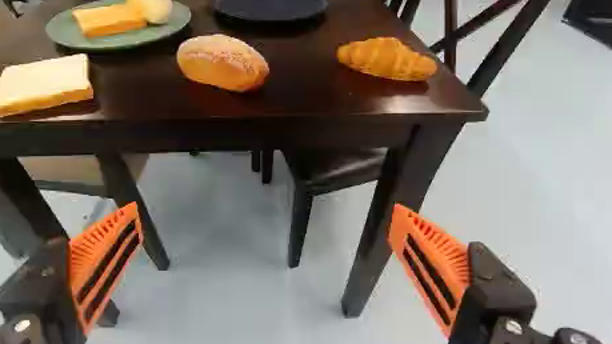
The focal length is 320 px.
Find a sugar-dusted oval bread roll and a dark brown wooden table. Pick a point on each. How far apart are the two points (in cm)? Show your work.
Sugar-dusted oval bread roll: pixel (223, 63), depth: about 41.0 cm
Dark brown wooden table: pixel (147, 111), depth: about 40.2 cm
Difference across the image: about 11.4 cm
Depth difference = 41.0 - 40.2 = 0.8 cm
Distance = sqrt(difference across the image^2 + depth difference^2) = sqrt(11.4^2 + 0.8^2) = 11.4 cm
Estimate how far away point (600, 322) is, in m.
0.849
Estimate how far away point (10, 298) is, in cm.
10.4
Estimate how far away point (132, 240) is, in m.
0.171
